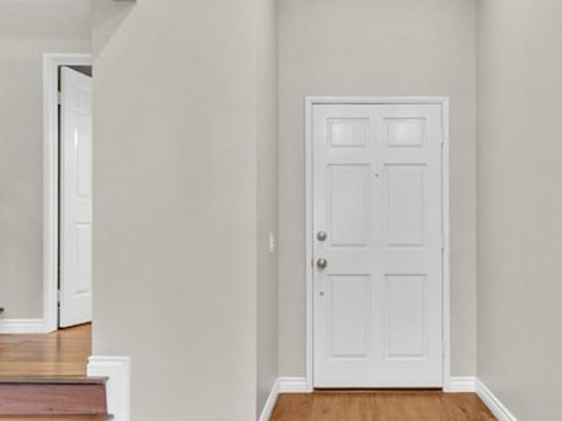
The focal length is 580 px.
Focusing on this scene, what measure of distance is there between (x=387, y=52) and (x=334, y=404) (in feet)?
8.02

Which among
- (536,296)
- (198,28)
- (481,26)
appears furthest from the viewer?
(481,26)

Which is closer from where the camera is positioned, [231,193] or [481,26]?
[231,193]

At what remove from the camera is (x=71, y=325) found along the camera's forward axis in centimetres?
471

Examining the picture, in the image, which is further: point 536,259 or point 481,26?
point 481,26

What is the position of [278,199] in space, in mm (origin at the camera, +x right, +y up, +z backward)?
(-14, 75, -4059)

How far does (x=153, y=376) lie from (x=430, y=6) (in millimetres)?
3052

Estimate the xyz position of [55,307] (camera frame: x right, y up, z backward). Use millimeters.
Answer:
(-1687, -735, -4561)

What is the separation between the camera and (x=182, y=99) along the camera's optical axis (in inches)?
119

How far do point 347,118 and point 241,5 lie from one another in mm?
1322

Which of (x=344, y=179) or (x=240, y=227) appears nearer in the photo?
(x=240, y=227)

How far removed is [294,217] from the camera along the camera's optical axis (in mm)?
4078

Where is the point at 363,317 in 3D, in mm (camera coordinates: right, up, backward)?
(590, -759, -4033)

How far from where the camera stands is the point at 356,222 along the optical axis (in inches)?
160

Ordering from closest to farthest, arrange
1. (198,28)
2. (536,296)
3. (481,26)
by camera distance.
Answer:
(536,296) → (198,28) → (481,26)

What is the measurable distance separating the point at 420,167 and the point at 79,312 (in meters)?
2.93

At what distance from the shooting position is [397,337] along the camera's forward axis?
13.1 feet

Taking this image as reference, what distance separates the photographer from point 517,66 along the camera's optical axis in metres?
2.94

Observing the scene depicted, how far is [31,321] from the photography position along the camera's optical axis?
14.8 ft

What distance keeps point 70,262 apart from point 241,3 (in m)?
2.64

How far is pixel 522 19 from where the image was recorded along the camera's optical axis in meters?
2.86

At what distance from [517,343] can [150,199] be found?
204 centimetres

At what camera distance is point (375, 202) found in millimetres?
4047
